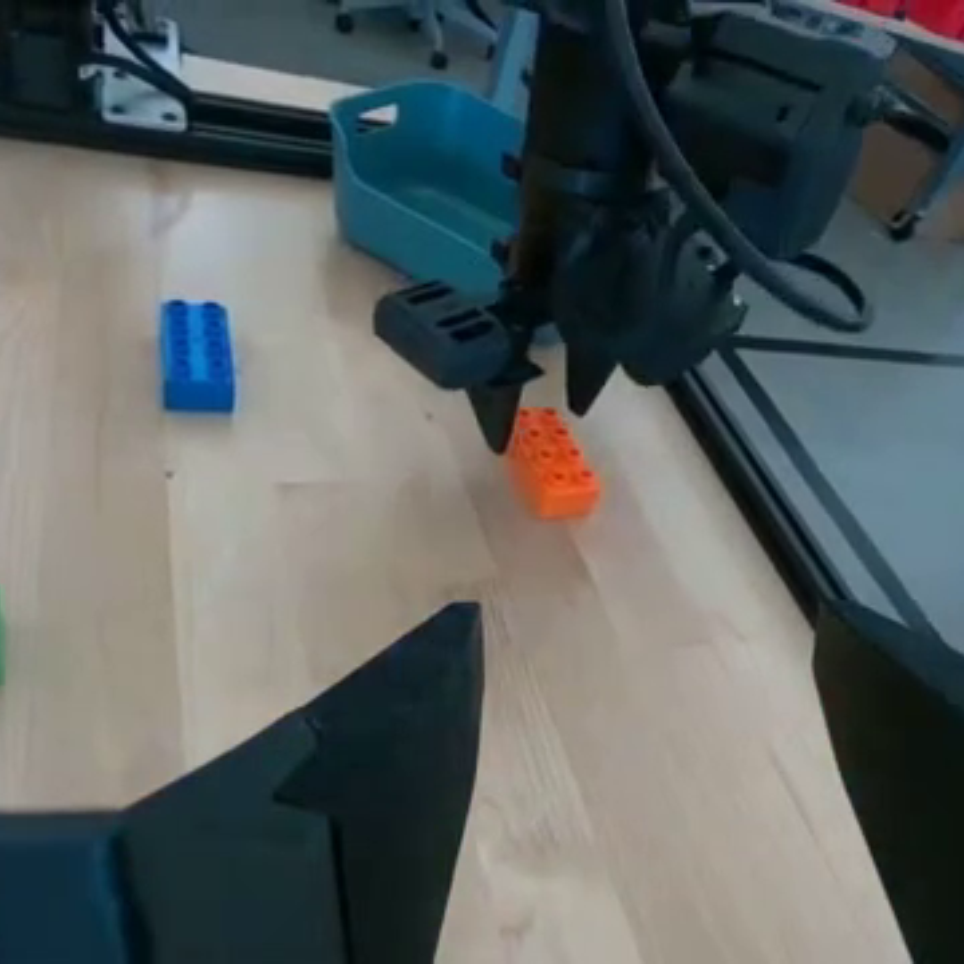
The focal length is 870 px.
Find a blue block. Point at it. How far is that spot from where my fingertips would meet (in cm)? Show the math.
Where the fingertips would meet: pixel (649, 635), depth ≈ 10.9 cm
Blue block: pixel (196, 360), depth ≈ 41.3 cm
Ahead = object depth - fingertip depth = 41.3 - 10.9 = 30.4 cm
Right of the fingertips ≈ -18.8 cm
Down from the fingertips ≈ -8.0 cm
Distance = sqrt(ahead^2 + right^2 + down^2) = sqrt(30.4^2 + (-18.8)^2 + (-8.0)^2) = 36.6 cm
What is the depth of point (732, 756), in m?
0.372
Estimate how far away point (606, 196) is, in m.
0.350
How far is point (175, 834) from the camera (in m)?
0.040
